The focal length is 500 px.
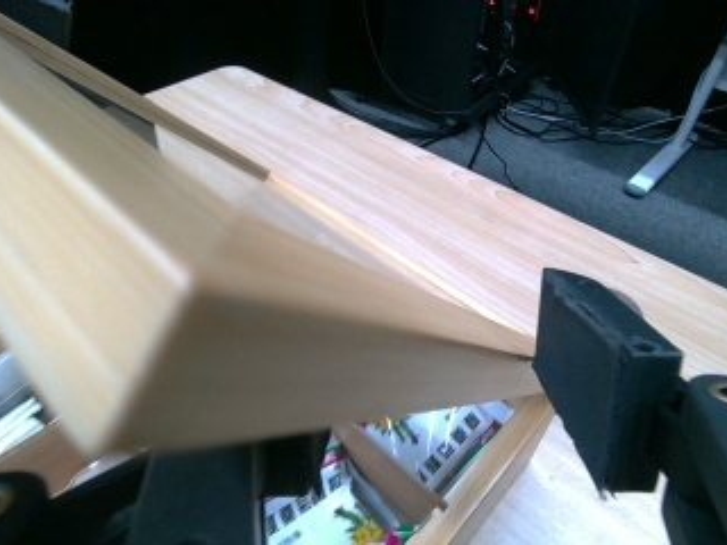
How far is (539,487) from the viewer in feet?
0.865

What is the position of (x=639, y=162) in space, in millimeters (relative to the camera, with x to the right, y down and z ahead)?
(978, -391, 1681)

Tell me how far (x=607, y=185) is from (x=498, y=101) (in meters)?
0.523

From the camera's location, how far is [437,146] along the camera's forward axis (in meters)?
1.739

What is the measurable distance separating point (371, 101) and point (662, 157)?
1031 mm

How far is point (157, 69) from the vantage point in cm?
129.8

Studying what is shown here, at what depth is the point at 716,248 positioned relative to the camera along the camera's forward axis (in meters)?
1.366

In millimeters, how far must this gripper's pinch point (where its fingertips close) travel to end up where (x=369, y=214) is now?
327

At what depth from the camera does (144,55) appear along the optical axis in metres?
1.260

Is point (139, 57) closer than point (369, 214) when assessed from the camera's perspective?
No

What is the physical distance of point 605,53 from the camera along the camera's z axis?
148.7 centimetres

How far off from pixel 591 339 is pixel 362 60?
1713 millimetres

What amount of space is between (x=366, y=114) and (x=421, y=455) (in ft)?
5.524

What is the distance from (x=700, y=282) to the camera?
1.217 feet

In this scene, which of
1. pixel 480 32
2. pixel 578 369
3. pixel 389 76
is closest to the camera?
pixel 578 369

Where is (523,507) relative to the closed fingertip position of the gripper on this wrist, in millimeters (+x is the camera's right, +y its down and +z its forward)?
(69, 119, 145)

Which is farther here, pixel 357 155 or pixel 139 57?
pixel 139 57

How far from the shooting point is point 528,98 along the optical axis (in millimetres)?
1997

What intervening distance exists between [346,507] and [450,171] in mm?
352

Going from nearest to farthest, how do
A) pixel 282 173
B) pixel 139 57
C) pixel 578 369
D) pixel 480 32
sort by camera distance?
pixel 578 369 < pixel 282 173 < pixel 139 57 < pixel 480 32

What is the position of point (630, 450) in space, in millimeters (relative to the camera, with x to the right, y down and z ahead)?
(40, 27, 71)

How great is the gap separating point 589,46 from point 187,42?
1.238 meters

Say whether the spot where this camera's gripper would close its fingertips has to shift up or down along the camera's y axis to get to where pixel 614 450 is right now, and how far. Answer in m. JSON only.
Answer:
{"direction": "down", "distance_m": 0.020}

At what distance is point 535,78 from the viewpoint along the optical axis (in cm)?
211.1

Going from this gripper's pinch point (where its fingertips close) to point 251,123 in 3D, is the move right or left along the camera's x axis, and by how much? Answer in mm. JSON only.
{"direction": "left", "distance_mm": 137}

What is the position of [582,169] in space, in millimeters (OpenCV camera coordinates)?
(756, -357, 1651)

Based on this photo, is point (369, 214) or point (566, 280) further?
point (369, 214)
